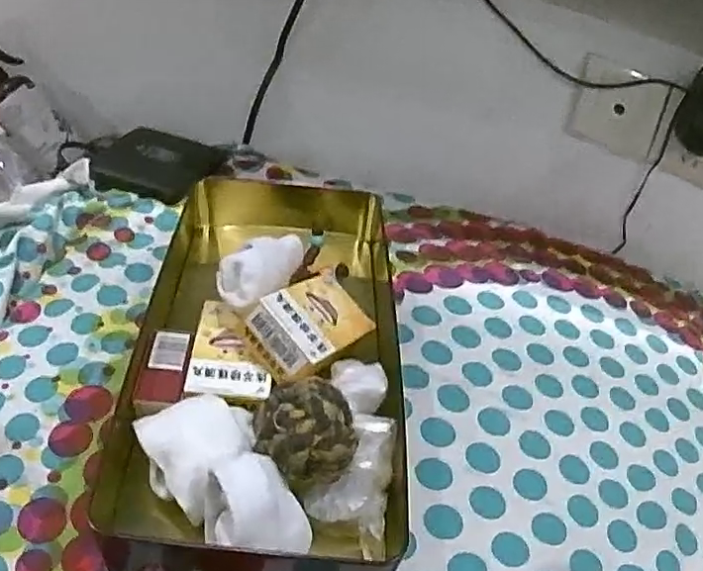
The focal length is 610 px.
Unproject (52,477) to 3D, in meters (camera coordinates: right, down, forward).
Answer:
(-0.178, 0.108, 0.317)

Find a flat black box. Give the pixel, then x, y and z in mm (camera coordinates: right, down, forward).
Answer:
[154,157], at (-189, -136, 584)

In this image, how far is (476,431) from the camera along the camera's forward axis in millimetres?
398

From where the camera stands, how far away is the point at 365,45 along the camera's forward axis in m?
0.56

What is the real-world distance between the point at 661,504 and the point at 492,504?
5.42 inches

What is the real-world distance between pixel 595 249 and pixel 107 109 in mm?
546

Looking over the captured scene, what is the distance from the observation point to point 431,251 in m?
0.56

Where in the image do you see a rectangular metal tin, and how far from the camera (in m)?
(125, 415), 0.311 m

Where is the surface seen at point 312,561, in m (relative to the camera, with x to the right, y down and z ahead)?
(-0.016, 0.122, 0.251)

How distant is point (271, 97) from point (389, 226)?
0.18 m

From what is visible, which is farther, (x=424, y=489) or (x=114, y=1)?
(x=114, y=1)

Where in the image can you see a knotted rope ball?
(305, 434)

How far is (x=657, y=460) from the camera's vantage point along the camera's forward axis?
1.334 feet

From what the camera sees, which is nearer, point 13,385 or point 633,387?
point 13,385

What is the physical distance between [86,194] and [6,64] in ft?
0.69

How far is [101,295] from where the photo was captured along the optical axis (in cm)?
45.1

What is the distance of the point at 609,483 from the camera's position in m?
0.38

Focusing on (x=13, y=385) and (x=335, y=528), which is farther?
(x=13, y=385)

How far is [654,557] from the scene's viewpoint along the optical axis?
337 millimetres

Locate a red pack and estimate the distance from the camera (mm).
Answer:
(161, 373), 348 mm

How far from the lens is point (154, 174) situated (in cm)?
56.6
